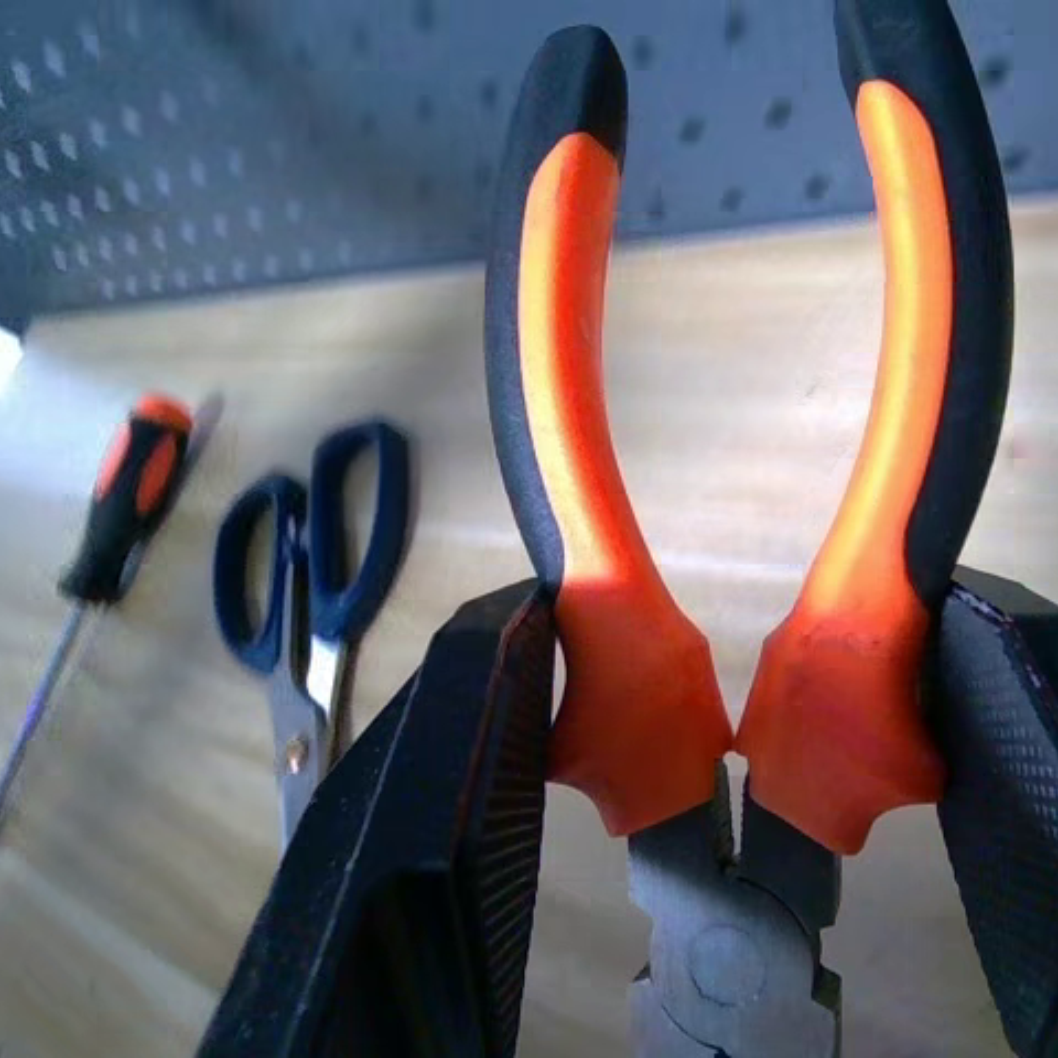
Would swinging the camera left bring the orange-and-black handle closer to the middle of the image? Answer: yes
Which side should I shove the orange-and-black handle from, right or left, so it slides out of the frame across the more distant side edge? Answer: left
